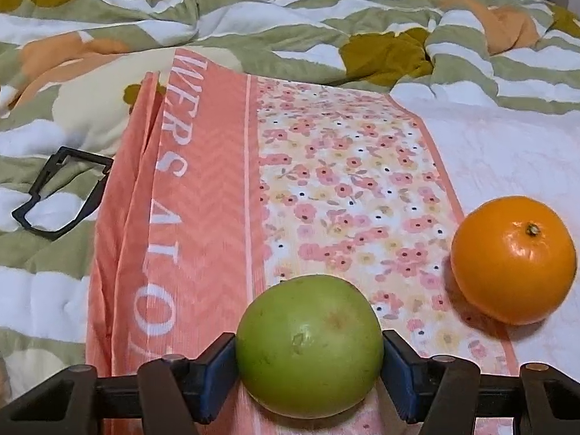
Input: Which side of the image would the orange seen at (514, 255) move toward on its way to the green fruit seen at (311, 337), the left or the right?
Output: Left
Input: Would the gripper, opening to 100 millimeters, be too small for the green fruit seen at (311, 337)?
Output: No
Input: which way does the green fruit seen at (311, 337) move in the image to get to the orange seen at (514, 255), up or down?
Output: Up
